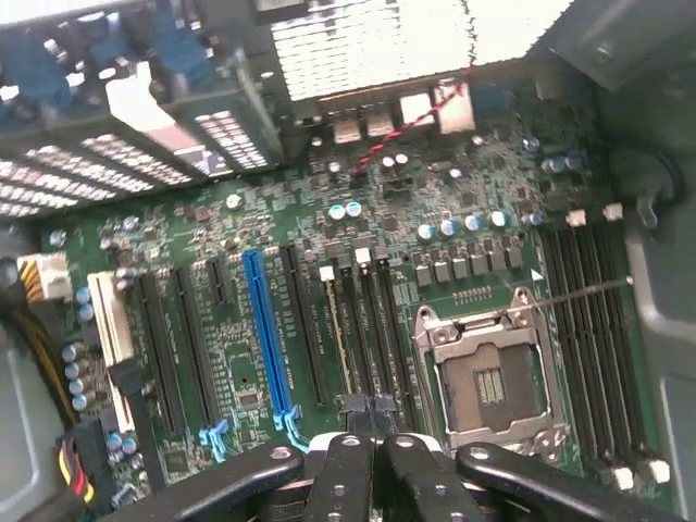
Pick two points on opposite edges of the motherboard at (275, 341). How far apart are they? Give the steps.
Real span ≈ 31.8 cm
Endpoints: (66, 376), (628, 283)
Span in the image = √((628 - 66)² + (376 - 283)²) = 570 px
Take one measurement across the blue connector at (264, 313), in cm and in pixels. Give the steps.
Real span ≈ 9.3 cm
Endpoints: (252, 251), (285, 419)
Span in the image = √((285 - 252)² + (419 - 251)²) = 171 px
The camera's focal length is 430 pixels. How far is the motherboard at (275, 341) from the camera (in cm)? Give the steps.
Depth = focal length × real span / span in the image = 430 × 31.8 / 570 = 24.0 cm
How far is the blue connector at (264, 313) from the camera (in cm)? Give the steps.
Depth = focal length × real span / span in the image = 430 × 9.3 / 171 = 23.4 cm
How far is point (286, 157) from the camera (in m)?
0.24
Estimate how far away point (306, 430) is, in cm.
24.1
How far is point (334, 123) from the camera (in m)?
0.22
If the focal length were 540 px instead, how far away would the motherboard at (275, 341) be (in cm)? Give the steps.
Depth = focal length × real span / span in the image = 540 × 31.8 / 570 = 30.1 cm
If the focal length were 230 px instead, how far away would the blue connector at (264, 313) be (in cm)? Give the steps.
Depth = focal length × real span / span in the image = 230 × 9.3 / 171 = 12.5 cm
